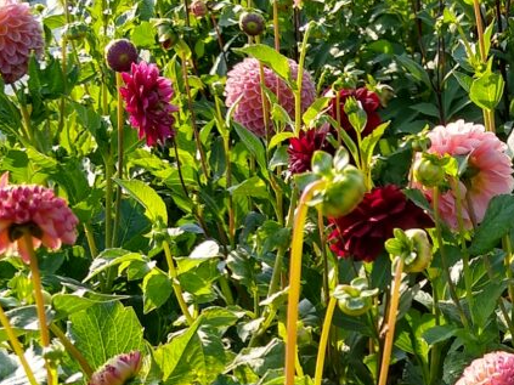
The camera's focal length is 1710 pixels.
Q: What distance separates the dark red dahlia @ (x=374, y=224) from the camera? I need it in meters. Digits only.
A: 1.25
